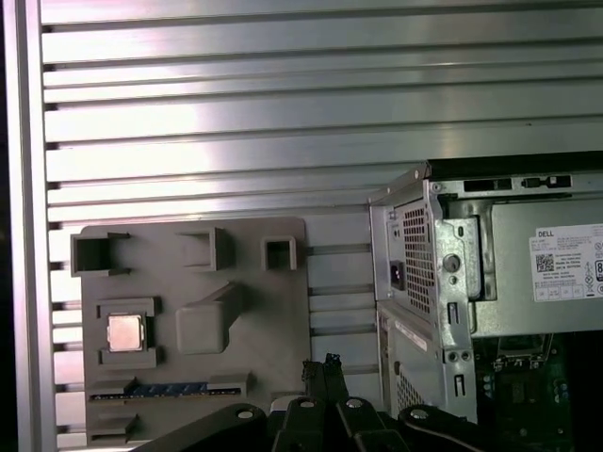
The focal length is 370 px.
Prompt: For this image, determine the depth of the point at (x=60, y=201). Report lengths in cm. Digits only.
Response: 36.9

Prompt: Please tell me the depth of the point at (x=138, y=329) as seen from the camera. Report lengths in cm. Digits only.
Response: 34.6

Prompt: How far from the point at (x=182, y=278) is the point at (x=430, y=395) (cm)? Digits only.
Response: 24.4

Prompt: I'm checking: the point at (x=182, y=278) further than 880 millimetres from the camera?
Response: no

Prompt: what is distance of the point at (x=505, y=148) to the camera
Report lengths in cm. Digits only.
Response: 37.7

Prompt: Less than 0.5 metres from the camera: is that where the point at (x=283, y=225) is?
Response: yes

